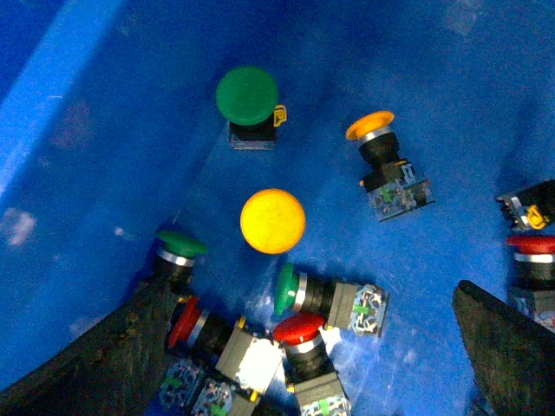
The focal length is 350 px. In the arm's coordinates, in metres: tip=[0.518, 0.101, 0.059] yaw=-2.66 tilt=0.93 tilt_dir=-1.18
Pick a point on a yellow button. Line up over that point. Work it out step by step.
Yellow button: at (272, 220)
Where the gripper would land: (254, 329)
Offset right in the image ≈ 0.001 m
Offset up in the image ≈ 0.054 m
Image right, in the arm's axes = (cos(yaw), sin(yaw)) = (cos(-2.66), sin(-2.66)) = (-0.886, -0.463)
Image up, in the arm's axes = (-sin(yaw), cos(yaw)) = (0.463, -0.886)
Move = offset right × image right + offset up × image up = 0.001 × (-0.886, -0.463) + 0.054 × (0.463, -0.886) = (0.024, -0.048) m
Target = tip + move = (0.518, 0.101) + (0.024, -0.048) = (0.542, 0.053) m
Distance to move = √(0.024² + (-0.048)²) = 0.054 m
Lined up to begin with (within 0.02 m)? 0.054 ≥ 0.02, so no
